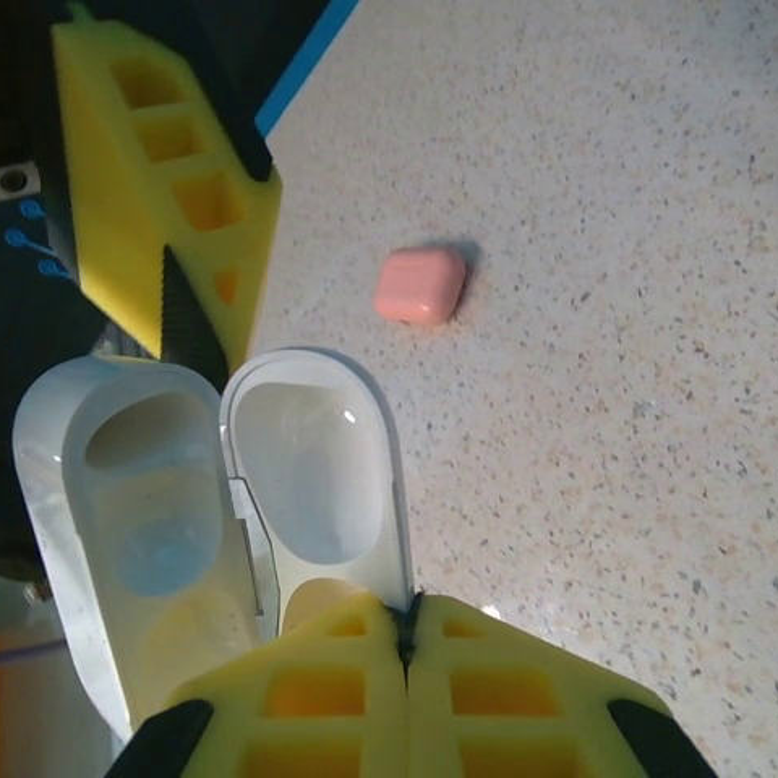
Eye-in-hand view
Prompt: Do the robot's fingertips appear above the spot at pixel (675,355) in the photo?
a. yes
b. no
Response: b

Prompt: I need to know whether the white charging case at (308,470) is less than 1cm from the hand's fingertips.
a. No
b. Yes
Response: a

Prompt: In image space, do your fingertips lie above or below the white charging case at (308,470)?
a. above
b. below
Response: b

